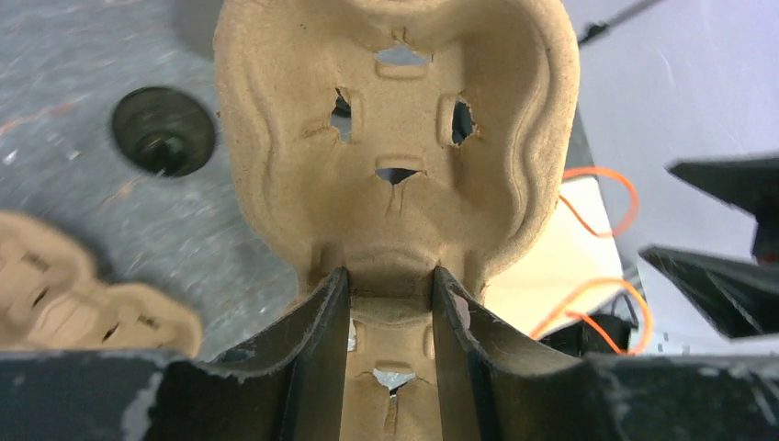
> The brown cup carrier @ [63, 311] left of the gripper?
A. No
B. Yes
B
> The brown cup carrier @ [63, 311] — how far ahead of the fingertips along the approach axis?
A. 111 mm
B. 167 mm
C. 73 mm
C
